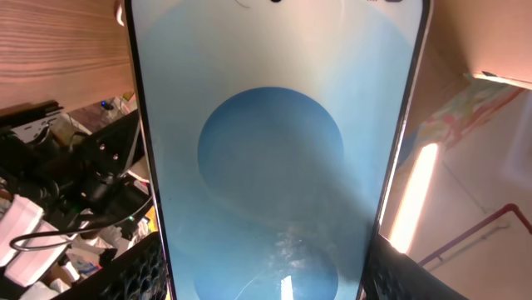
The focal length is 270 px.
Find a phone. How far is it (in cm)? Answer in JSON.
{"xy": [274, 78], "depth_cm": 6.8}
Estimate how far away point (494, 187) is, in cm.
208.2
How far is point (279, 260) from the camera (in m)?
0.088
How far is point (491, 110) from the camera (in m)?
2.198
